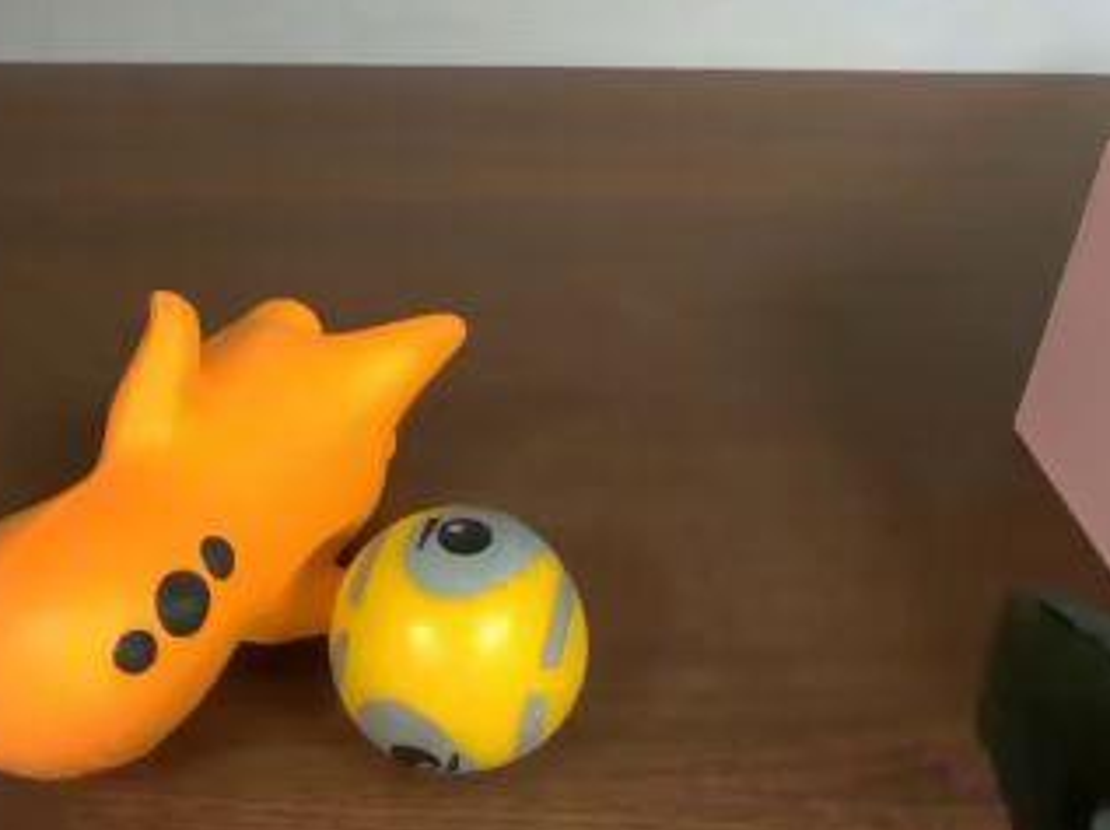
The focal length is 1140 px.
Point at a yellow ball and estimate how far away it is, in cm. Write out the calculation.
Pixel: (456, 635)
Endpoints: (458, 509), (458, 772)
Span in the image = 772 − 509 = 263 px
Actual span ≈ 5.5 cm
Distance = focal length × actual span / span in the image = 1140 × 5.5 / 263 = 23.8 cm
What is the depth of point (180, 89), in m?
0.593
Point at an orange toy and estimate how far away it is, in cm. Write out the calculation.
Pixel: (166, 565)
Endpoints: (11, 773), (330, 338)
Span in the image = √((330 − 11)² + (773 − 338)²) = 539 px
Actual span ≈ 12.6 cm
Distance = focal length × actual span / span in the image = 1140 × 12.6 / 539 = 26.6 cm
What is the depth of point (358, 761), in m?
0.264
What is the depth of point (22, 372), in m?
0.392
